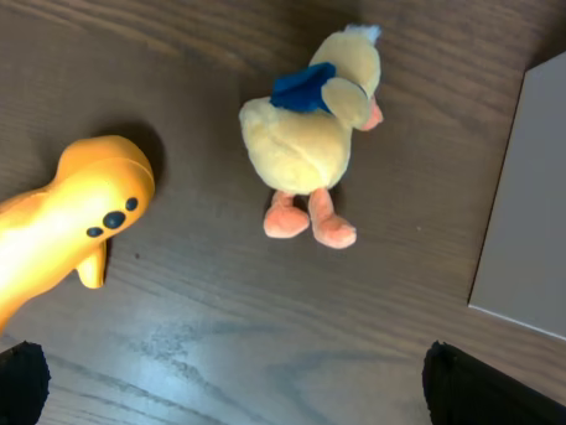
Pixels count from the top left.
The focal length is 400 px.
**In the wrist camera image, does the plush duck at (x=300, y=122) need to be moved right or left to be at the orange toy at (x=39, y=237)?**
left

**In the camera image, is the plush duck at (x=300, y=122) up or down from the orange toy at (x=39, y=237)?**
up

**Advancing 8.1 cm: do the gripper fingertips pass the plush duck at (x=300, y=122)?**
no

